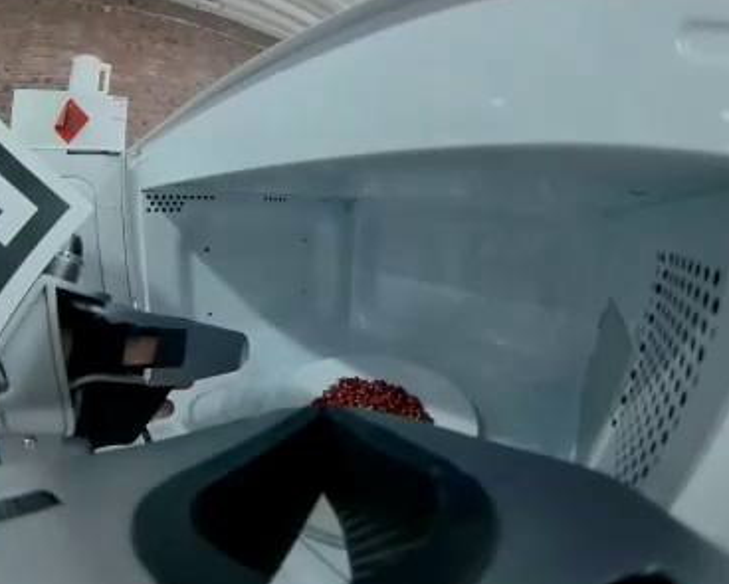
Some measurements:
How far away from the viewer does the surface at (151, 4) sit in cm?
110.1
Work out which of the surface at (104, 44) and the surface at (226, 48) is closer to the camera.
surface at (104, 44)
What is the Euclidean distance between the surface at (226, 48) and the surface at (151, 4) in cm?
63.2
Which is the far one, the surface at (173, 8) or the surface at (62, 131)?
surface at (173, 8)
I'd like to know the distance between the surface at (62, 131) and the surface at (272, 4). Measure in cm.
166.2
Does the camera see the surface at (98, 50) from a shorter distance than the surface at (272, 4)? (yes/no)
yes
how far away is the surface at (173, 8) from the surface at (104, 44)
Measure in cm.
56.2
